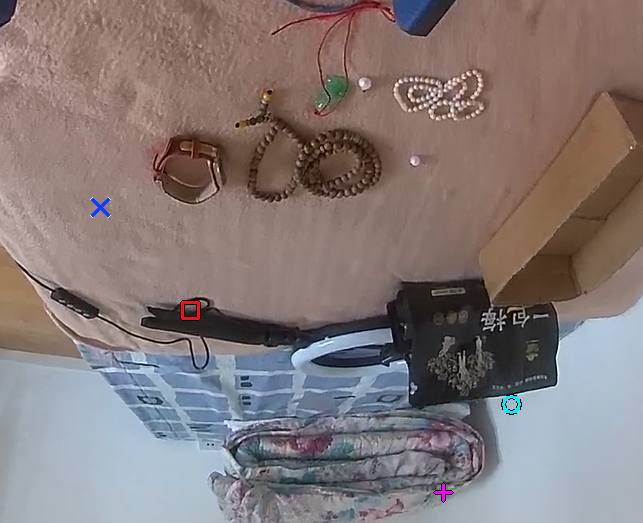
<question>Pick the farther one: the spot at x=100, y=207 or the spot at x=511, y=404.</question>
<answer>spot at x=511, y=404</answer>
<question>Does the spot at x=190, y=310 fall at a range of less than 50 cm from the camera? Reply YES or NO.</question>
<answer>NO</answer>
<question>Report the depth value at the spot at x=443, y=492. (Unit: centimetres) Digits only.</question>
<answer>120.1</answer>
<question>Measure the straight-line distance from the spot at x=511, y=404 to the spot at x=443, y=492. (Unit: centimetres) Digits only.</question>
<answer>29.4</answer>
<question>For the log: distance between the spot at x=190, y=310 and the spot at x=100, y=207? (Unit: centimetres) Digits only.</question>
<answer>23.8</answer>
